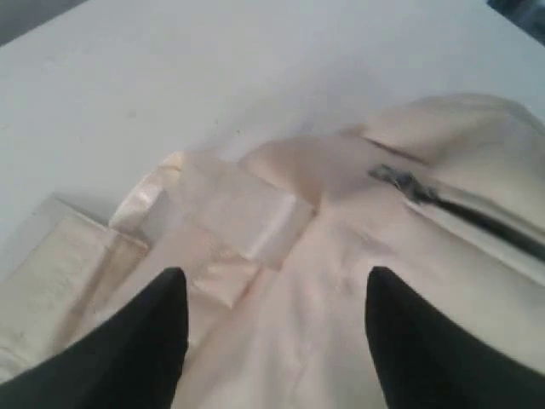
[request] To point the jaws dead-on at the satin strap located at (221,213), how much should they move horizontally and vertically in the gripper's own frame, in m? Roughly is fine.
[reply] Move the gripper 0.03 meters left and 0.04 meters down.
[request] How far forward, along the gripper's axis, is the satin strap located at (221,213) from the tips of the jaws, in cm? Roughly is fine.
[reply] The satin strap located at (221,213): 14 centimeters.
